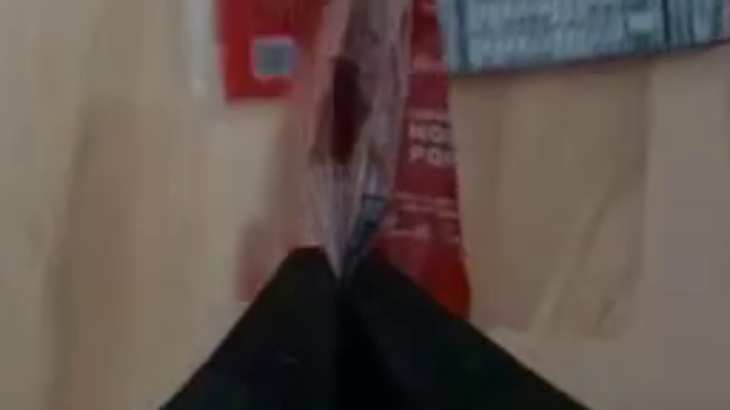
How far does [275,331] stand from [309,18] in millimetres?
215

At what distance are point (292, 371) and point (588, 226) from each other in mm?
242

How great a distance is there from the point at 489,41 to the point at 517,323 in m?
0.089

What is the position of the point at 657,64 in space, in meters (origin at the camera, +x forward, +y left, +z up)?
(0.310, -0.094, 0.046)

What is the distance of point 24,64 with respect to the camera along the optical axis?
29.6 centimetres

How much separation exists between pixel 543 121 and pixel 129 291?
14.5 centimetres

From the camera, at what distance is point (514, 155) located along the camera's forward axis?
305mm

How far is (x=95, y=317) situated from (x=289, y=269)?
0.209 metres

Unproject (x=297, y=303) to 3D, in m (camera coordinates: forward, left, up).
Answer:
(0.089, 0.007, -0.009)

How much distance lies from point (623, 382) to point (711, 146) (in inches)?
3.18

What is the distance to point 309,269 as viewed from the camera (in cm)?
10.0

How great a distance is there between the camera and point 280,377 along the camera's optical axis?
0.242 ft

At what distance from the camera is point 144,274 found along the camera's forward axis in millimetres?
294

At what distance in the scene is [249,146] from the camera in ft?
0.983

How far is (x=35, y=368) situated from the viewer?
29.0cm

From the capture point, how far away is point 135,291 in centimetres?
29.4

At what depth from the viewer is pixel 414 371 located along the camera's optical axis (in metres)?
0.077

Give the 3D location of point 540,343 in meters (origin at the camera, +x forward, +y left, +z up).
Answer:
(0.302, -0.054, -0.043)
